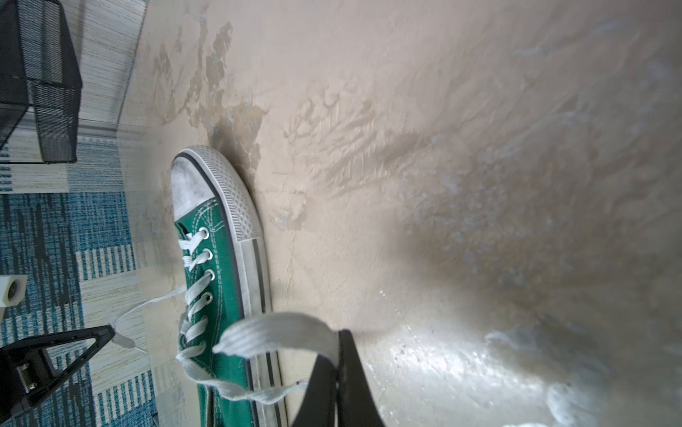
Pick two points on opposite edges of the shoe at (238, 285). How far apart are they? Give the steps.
Real size ≈ 6.4 cm
Edges: (185, 294), (268, 281)
Size in the image = √((268 - 185)² + (294 - 281)²) = 84 px
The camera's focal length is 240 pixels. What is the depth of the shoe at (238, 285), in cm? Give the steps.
Depth = focal length · real size / size in the image = 240 · 6.4 / 84 = 18.3 cm
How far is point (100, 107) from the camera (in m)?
0.568
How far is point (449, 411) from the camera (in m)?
0.110
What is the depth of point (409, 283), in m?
0.118
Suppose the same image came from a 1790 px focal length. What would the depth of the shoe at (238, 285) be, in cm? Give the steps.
Depth = focal length · real size / size in the image = 1790 · 6.4 / 84 = 136.4 cm
